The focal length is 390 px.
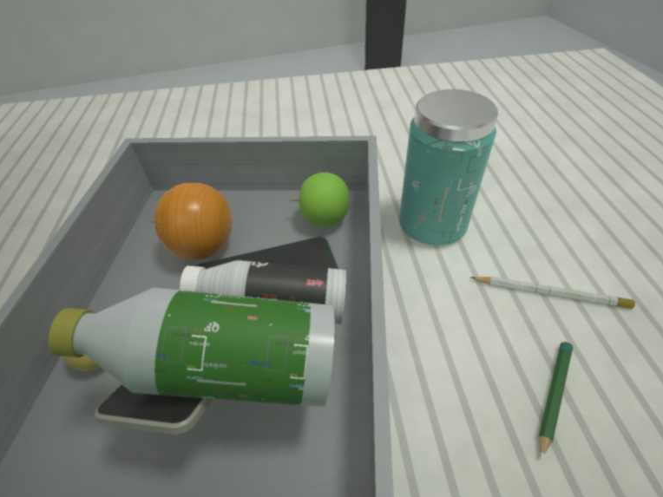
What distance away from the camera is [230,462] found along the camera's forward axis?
29.0 centimetres

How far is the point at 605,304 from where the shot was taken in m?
0.374

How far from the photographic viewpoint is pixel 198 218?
0.377m

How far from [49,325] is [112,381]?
0.075 metres

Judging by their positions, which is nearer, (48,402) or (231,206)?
(48,402)

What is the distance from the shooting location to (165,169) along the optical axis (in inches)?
19.39

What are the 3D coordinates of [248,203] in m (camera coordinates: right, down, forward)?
(-0.104, -0.057, 0.493)

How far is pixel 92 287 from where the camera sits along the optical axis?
400mm

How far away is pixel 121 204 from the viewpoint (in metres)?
0.448

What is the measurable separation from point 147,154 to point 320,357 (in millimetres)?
374

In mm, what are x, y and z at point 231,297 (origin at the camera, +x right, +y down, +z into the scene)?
(-65, 32, 252)

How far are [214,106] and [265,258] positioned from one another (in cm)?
38.6

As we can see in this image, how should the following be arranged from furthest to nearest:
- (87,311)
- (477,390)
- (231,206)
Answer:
(231,206), (477,390), (87,311)

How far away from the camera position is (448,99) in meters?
0.361

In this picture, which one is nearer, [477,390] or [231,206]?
[477,390]

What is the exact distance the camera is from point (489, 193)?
0.490 meters

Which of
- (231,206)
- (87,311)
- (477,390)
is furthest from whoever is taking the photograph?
(231,206)

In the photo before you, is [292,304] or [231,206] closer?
[292,304]

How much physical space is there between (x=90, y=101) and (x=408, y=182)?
63.2 centimetres

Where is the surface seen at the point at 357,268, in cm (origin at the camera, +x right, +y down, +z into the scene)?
(2.8, 2.1, 41.3)

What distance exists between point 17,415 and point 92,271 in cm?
14.1

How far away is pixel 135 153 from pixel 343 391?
0.374 meters

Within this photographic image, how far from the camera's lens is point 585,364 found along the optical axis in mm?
334
